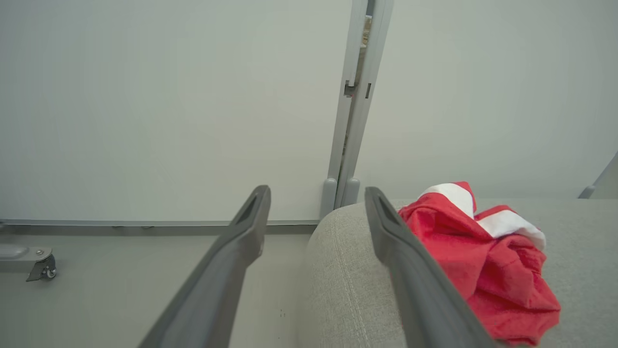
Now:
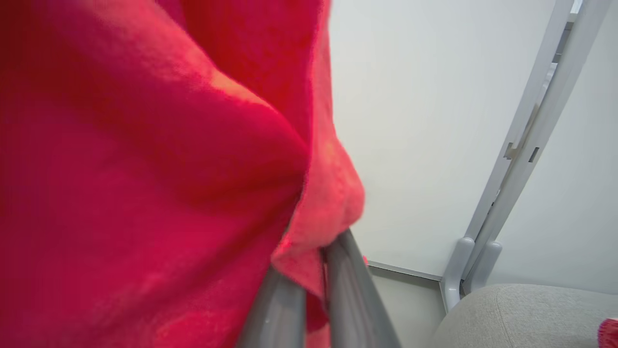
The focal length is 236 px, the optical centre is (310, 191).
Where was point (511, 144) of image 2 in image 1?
[347, 82]
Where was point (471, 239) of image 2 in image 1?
[334, 180]
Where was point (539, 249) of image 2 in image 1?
[388, 179]
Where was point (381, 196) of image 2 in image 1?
[243, 148]
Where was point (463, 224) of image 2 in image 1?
[323, 167]
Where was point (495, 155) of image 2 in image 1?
[336, 94]
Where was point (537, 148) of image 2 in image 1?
[369, 84]
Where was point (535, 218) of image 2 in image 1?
[380, 152]
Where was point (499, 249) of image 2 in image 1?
[358, 184]
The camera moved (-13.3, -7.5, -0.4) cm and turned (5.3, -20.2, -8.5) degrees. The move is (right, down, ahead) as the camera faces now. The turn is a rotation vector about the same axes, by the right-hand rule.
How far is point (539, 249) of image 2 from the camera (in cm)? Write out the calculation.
Match in image 1: (388, 179)
Lens distortion: too large to triangulate
Depth by eye ≈ 59.4 cm
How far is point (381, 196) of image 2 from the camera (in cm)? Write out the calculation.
Match in image 1: (243, 148)
Lens distortion: small
Corrected for the turn = (243, 148) rotated by (-5.3, 20.2, 8.5) degrees = (333, 168)
Parallax in x = 333 − 381 = -48 px
Pixels from centre = 333 − 310 = 23 px
Depth = (focal length × move right − pixels from centre × move ahead) / parallax = (236 × (-13.3) − 23 × (-0.4)) / (-48) = (-3138.8 − (-9.2)) / (-48) = -3129.6 / (-48) = 65.2 cm
